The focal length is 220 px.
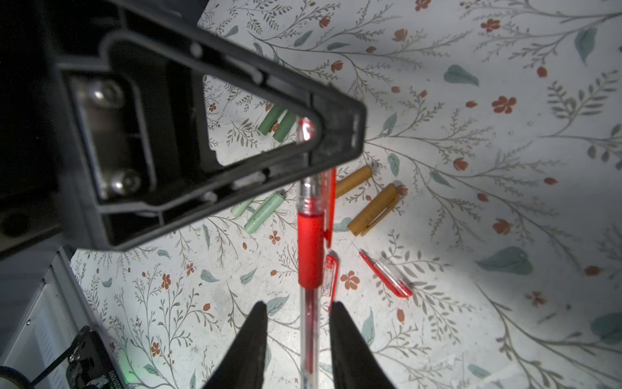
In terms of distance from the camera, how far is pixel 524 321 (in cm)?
15.5

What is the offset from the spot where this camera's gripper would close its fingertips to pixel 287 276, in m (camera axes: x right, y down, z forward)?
(-0.015, 0.034, 0.137)

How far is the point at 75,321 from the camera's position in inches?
13.92

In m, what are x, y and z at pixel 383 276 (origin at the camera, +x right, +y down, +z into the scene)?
(0.074, 0.071, 0.195)

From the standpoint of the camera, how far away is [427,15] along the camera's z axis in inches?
9.39

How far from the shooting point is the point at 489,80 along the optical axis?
0.655ft

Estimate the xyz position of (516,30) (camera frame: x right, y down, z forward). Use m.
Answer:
(0.199, -0.138, 0.200)

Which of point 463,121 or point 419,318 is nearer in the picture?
point 419,318

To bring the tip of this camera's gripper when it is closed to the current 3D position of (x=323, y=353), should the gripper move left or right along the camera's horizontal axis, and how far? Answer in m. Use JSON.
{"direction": "right", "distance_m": 0.020}

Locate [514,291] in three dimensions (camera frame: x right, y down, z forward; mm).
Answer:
(158, 70, 161)

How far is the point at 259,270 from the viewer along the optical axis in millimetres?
247

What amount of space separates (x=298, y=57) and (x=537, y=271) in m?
0.317

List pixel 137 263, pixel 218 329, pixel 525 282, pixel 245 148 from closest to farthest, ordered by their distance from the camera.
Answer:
pixel 525 282 < pixel 218 329 < pixel 245 148 < pixel 137 263

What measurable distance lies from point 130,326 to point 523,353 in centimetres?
43.0

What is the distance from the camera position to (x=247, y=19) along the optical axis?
0.363 m

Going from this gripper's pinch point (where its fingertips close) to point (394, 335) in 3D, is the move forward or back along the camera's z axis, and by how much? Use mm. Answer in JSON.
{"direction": "forward", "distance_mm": 88}

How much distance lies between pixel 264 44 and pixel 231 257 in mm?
291

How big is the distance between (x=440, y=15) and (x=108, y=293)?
22.26 inches

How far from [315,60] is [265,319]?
290mm

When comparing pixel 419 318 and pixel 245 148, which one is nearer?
pixel 419 318

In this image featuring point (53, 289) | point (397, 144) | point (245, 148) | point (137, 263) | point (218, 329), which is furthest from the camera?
point (53, 289)

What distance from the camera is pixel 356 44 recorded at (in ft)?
0.871

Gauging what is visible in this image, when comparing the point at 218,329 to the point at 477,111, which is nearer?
the point at 477,111

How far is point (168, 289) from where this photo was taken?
29.3cm

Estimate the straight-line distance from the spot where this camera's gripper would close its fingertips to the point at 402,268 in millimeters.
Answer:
133

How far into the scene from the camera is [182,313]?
0.901 ft

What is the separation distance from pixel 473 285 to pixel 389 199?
0.087m
